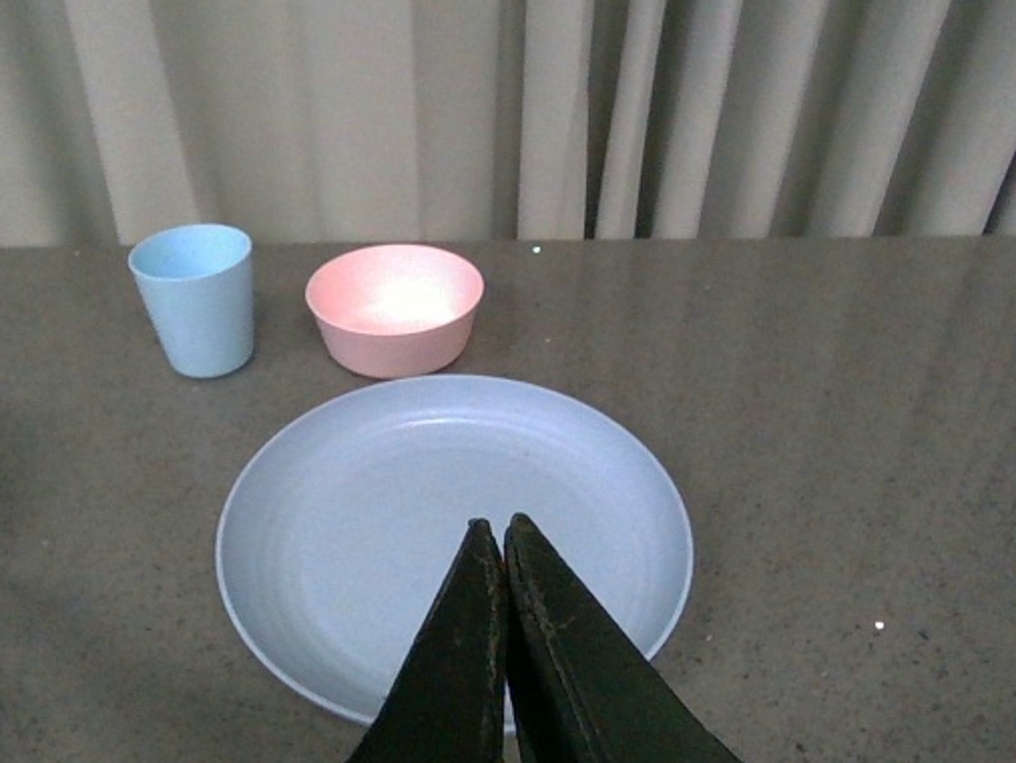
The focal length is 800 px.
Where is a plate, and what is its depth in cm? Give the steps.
Position in the image: (346, 515)
Endpoints: (219, 589), (671, 483)
Size in pixels = √((671 − 219)² + (589 − 483)²) = 464 px
True size ≈ 22.0 cm
Depth = focal length × true size ÷ size in pixels = 800 × 22.0 ÷ 464 = 37.9 cm
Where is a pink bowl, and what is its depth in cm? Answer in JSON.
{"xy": [390, 308], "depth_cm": 58.1}
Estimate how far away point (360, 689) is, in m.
0.328
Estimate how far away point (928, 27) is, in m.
0.581
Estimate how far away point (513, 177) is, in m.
0.689
